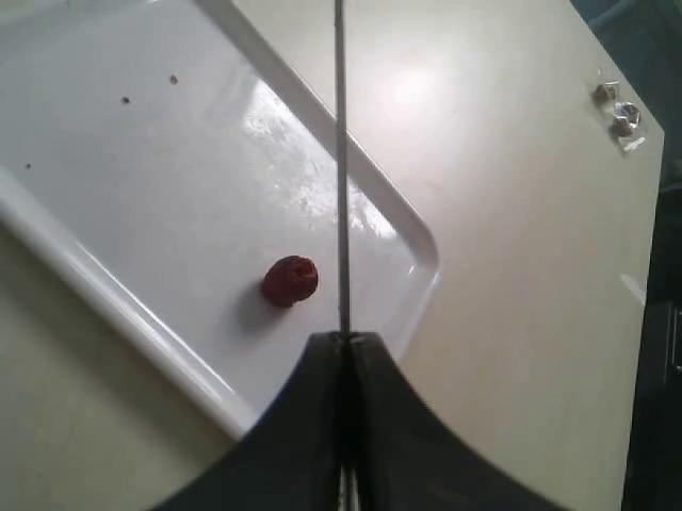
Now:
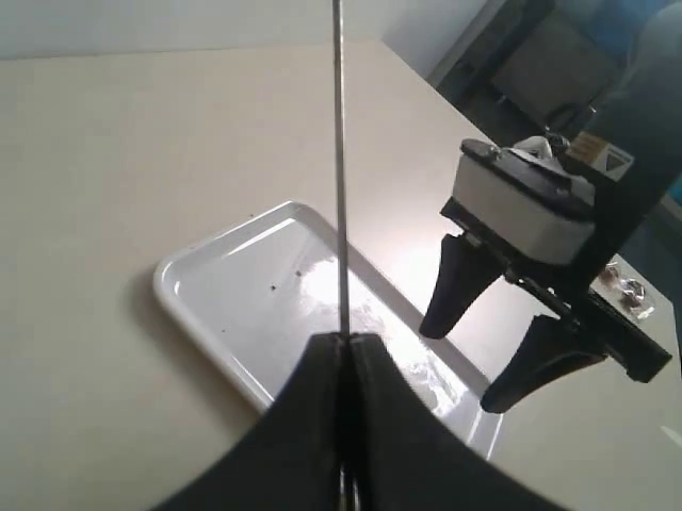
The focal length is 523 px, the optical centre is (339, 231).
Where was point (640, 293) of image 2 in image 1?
[635, 120]
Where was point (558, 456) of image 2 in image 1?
[498, 314]
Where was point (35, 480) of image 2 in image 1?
out of view
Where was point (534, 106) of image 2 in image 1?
out of view
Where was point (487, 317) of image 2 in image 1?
[445, 148]
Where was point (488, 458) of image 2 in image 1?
[410, 326]
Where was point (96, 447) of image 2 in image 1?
out of view
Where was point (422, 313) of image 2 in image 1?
[356, 143]
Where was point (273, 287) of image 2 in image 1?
[126, 100]
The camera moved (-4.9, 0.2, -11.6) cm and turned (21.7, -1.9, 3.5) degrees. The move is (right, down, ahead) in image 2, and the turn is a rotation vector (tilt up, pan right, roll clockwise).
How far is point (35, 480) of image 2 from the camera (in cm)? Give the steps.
In image 1: out of view, so can't triangulate
Depth ≈ 23.2 cm
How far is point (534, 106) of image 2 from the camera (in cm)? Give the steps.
In image 1: out of view, so can't triangulate
Depth ≈ 331.4 cm
